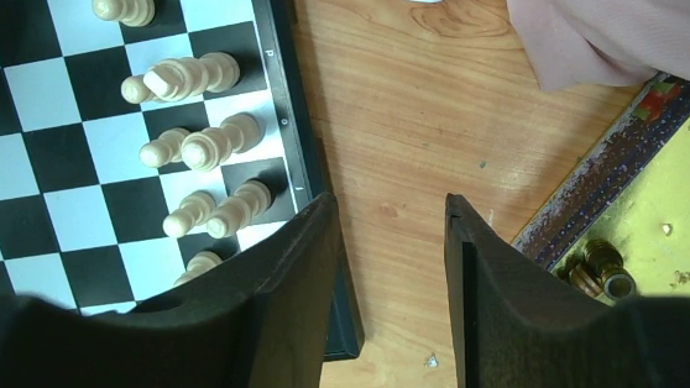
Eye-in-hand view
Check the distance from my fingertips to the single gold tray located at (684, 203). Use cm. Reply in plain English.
The gap is 17.0 centimetres.

